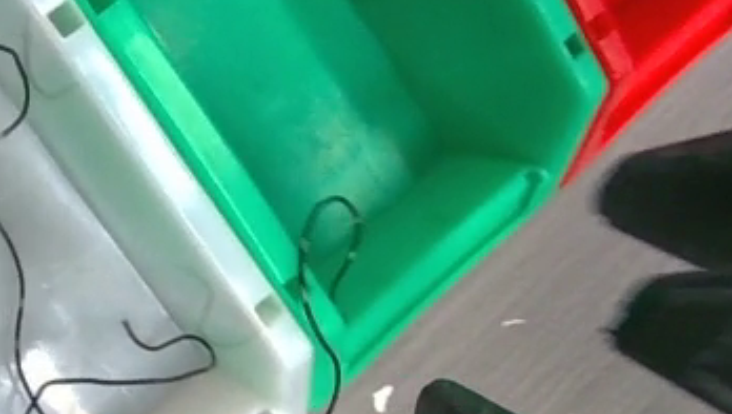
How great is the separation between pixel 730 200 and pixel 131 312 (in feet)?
0.604

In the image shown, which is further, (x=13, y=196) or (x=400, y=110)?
(x=400, y=110)

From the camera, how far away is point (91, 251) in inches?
11.29

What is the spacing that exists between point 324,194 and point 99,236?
8.4 cm

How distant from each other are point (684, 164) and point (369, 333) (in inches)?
5.29

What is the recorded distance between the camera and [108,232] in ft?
0.947

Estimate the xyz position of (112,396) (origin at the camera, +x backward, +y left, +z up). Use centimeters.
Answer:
(-29.1, 8.4, -6.3)

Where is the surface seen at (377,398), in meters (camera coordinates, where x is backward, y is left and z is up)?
(-0.348, -0.003, -0.072)

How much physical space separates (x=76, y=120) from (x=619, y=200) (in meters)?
0.133

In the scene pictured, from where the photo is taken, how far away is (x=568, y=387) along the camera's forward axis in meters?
0.396

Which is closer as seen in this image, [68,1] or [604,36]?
[68,1]

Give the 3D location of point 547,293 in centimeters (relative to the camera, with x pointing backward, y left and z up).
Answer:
(-38.8, -7.0, -3.6)

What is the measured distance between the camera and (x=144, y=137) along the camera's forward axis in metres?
0.220

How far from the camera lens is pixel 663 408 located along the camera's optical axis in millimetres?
423

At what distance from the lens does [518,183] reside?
32.2cm

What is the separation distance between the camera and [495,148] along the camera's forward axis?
0.334 meters

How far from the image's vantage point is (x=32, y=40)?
0.219 metres

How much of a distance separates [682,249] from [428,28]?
150 millimetres

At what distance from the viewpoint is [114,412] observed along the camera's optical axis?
0.292m

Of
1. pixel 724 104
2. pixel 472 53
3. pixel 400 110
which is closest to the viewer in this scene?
pixel 472 53

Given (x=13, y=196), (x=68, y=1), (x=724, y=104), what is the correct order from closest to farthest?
1. (x=68, y=1)
2. (x=13, y=196)
3. (x=724, y=104)
